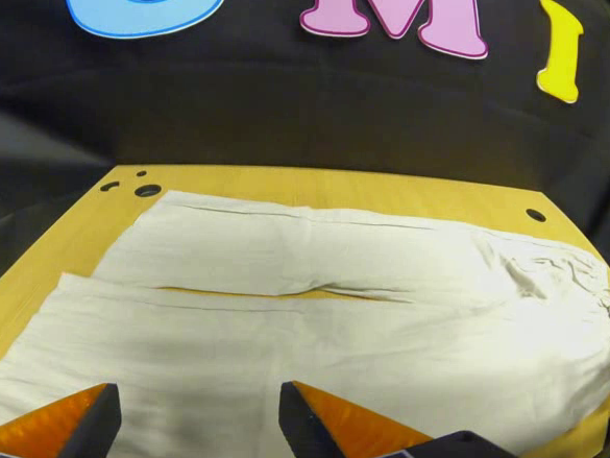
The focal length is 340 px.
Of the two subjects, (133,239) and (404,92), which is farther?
(404,92)

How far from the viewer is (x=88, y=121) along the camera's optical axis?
546 mm

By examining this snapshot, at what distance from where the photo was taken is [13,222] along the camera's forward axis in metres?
0.567

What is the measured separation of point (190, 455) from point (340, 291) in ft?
0.873

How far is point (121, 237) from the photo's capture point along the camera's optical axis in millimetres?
457

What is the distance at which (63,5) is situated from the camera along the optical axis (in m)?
0.330

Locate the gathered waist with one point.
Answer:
[575,274]

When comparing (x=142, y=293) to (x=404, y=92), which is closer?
(x=142, y=293)

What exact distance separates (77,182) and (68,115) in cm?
20.1

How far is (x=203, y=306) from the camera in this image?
35.4 cm

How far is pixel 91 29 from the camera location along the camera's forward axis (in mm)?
376

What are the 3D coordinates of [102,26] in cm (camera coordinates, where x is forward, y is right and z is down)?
(37.8, -29.1, -39.1)

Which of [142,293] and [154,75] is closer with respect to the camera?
[142,293]

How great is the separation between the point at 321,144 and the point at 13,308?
24.27 inches

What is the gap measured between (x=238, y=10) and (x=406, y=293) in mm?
520

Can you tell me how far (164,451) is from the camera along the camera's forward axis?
203 millimetres

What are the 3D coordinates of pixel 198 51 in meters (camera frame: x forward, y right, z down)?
(0.465, -0.151, -0.339)

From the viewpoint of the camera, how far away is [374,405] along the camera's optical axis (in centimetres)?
27.3
